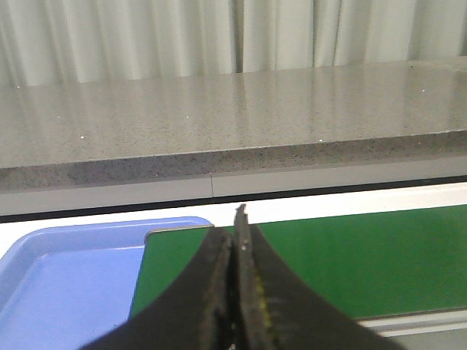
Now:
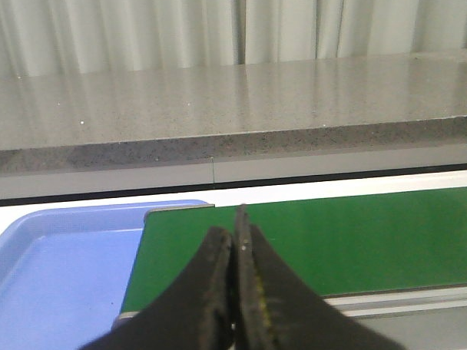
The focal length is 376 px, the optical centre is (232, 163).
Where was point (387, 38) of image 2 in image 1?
[383, 47]
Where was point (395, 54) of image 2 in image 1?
[391, 63]
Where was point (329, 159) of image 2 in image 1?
[326, 173]
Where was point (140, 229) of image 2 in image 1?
[142, 246]
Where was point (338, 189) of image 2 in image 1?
[335, 204]
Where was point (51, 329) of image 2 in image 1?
out of view
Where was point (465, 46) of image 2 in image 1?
[461, 53]
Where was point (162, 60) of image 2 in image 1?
[160, 69]
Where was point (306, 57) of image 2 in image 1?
[304, 65]
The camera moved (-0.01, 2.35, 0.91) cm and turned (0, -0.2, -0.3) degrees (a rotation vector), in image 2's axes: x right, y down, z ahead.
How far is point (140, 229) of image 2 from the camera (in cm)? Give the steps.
In image 1: (142, 246)
Lens distortion: small
Corrected for the turn = (142, 246) rotated by (0, 0.2, 0.3) degrees = (143, 245)
Disparity in y = 245 - 229 = 16 px
Pixels from centre = 245 - 163 = 82 px
Depth = (focal length × move down - pixels from centre × move ahead) / disparity = (376 × 2.35 - 82 × 0.91) / 16 = (883.6 - 74.62) / 16 = 808.98 / 16 = 50.6 cm
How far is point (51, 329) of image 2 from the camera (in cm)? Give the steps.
In image 1: out of view, so can't triangulate
Depth ≈ 36.0 cm
